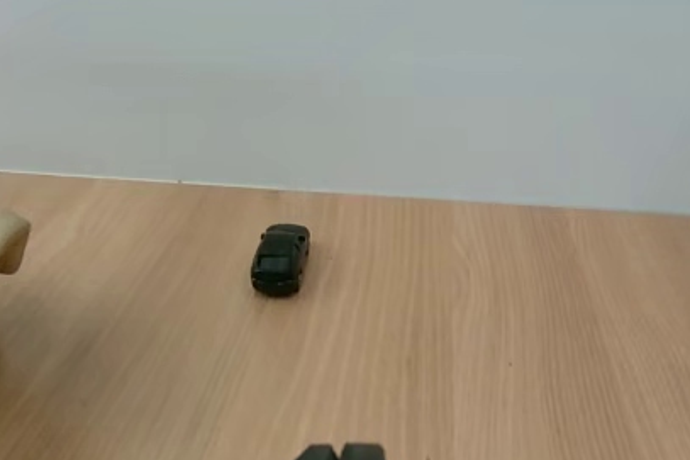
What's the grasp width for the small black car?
30 mm

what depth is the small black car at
376 mm

